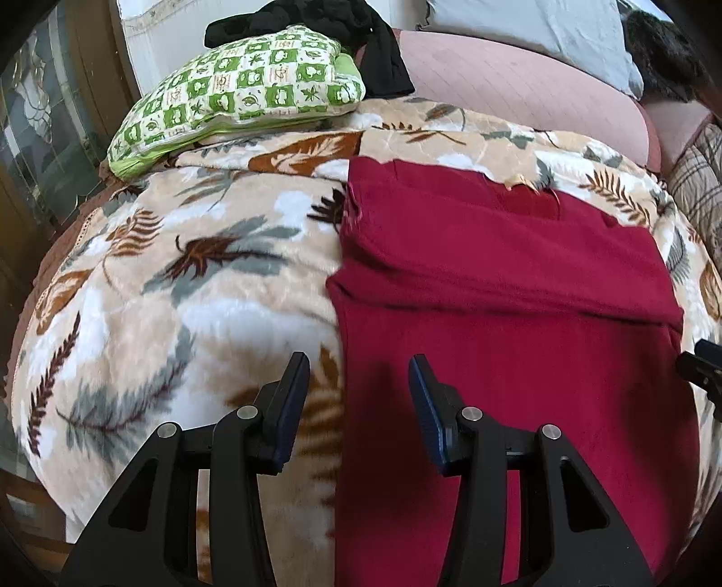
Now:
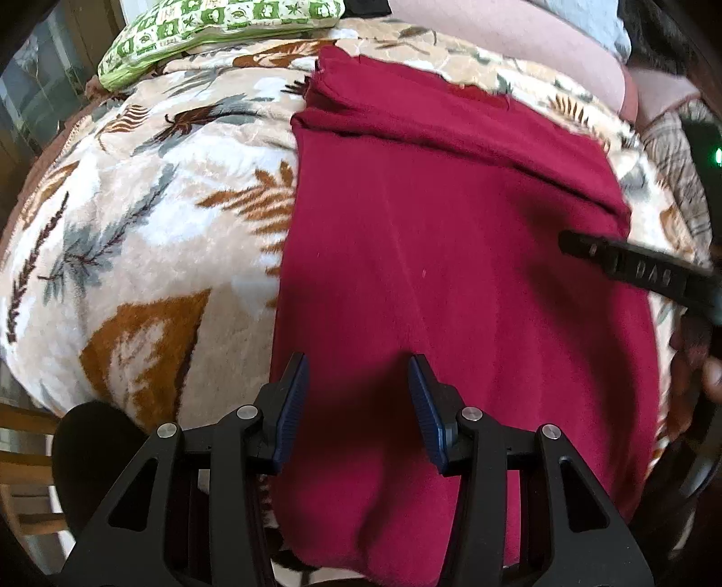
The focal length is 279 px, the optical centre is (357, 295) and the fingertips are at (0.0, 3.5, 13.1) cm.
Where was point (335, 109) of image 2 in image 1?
[381, 270]
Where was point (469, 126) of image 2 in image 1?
[531, 267]
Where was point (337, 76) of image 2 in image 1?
[379, 215]
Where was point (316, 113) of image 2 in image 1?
[358, 278]
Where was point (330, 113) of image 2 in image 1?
[375, 275]
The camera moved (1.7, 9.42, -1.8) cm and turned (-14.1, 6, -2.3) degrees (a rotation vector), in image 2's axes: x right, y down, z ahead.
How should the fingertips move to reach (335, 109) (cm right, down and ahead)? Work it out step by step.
In image 1: (381, 270)
Lens distortion: too large to triangulate
Depth ≈ 19.0 cm
Right of the camera ≈ -1.8 cm
Down from the camera ≈ -15.1 cm
From the fingertips = (right, down, depth) - fingertips = (-1.8, -15.1, 19.0) - (0.0, 3.5, 13.1) = (-1.8, -18.6, 5.9) cm
Between the fingers? no
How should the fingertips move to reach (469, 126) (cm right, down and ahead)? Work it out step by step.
In image 1: (531, 267)
Lens distortion: too large to triangulate
Depth ≈ 20.8 cm
Right of the camera ≈ 10.3 cm
Down from the camera ≈ -15.6 cm
From the fingertips = (right, down, depth) - fingertips = (10.3, -15.6, 20.8) - (0.0, 3.5, 13.1) = (10.3, -19.1, 7.7) cm
Between the fingers? no
